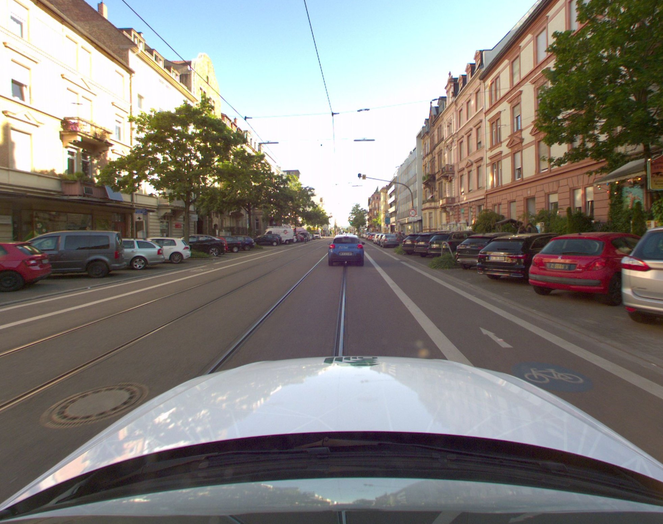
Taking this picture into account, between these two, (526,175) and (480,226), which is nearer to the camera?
(526,175)

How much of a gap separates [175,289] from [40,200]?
42.0 ft

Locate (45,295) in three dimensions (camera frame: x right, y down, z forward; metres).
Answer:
(-7.92, 0.89, 9.63)

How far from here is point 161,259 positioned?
16416 mm

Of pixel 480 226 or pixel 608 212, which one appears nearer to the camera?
pixel 608 212

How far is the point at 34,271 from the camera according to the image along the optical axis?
10375 millimetres

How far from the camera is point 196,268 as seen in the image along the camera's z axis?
17.1 m

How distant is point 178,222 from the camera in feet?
112

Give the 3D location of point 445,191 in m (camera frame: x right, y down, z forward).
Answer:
(14.66, -8.83, 40.43)

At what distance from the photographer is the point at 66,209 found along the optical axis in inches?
825

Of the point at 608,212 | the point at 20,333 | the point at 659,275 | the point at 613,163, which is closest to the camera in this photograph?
the point at 659,275

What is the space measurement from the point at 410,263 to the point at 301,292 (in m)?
9.92

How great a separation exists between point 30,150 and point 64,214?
4628mm

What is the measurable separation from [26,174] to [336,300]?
2043 cm

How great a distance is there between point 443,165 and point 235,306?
4004 centimetres

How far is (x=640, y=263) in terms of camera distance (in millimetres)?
4814

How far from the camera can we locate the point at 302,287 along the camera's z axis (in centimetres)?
954

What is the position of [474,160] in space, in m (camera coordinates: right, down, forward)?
(13.98, -9.73, 30.38)

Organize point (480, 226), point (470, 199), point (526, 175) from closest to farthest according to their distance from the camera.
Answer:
point (526, 175)
point (480, 226)
point (470, 199)

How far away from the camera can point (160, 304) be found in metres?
7.69

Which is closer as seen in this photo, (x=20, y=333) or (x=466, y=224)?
(x=20, y=333)

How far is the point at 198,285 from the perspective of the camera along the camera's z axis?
1059cm

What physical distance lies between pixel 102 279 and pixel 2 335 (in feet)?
26.4
